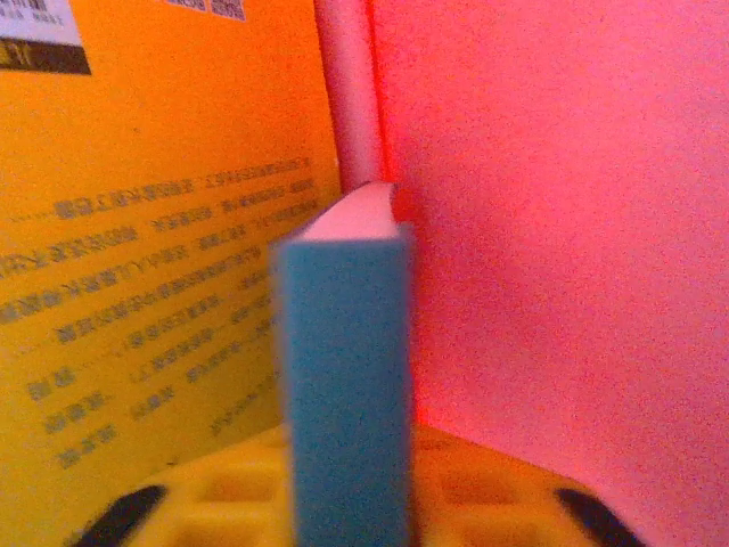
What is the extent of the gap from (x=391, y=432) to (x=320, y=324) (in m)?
0.01

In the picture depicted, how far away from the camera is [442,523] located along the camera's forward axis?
60mm

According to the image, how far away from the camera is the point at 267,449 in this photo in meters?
0.08

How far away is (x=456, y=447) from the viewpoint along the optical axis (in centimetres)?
7.8

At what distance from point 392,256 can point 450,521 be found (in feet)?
0.12

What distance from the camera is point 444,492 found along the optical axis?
0.07m

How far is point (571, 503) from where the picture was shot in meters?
0.06

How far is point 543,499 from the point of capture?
0.06m

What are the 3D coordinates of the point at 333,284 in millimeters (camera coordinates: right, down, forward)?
(-2, 1, 46)

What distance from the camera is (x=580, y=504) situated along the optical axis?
2.40 inches

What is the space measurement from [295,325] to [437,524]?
0.04m

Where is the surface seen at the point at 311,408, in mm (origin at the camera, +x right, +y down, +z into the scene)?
(-5, 14, 49)

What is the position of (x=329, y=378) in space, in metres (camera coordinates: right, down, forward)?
(-0.003, 0.011, 0.048)

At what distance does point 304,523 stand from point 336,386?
18 mm

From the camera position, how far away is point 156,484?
66mm

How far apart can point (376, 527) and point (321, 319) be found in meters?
0.03

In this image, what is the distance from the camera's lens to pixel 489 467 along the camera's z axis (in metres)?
0.07
